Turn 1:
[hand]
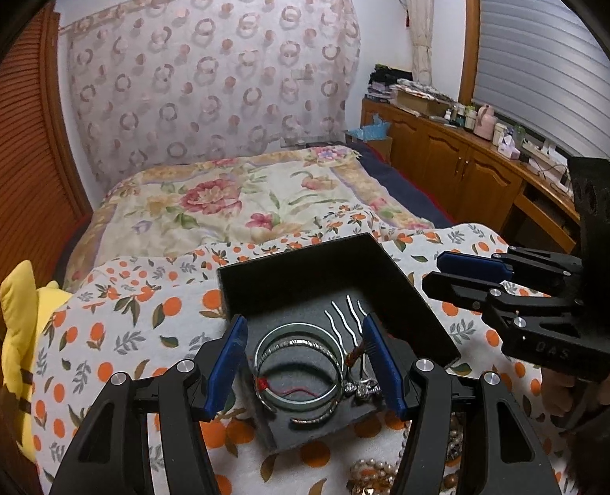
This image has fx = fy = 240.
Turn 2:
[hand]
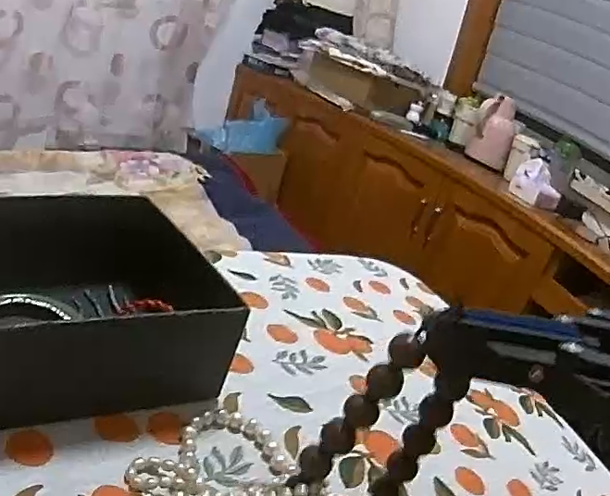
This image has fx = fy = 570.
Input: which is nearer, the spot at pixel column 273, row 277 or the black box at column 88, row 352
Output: the black box at column 88, row 352
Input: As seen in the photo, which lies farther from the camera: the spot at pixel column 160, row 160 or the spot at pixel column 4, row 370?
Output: the spot at pixel column 160, row 160
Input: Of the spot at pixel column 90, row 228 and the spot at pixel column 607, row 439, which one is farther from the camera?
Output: the spot at pixel column 90, row 228
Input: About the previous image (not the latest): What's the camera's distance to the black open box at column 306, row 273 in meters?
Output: 0.201 metres
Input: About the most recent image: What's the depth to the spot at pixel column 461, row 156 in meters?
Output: 1.849 metres
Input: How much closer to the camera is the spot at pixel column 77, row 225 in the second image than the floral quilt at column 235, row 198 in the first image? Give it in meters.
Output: 0.578 metres
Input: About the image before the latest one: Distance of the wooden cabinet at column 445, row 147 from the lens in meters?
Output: 1.250 metres
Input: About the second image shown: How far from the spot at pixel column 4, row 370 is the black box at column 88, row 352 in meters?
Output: 0.036 metres
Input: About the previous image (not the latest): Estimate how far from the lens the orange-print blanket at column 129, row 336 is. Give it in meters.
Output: 0.175 metres
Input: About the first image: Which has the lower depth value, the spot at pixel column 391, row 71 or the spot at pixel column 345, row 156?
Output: the spot at pixel column 345, row 156
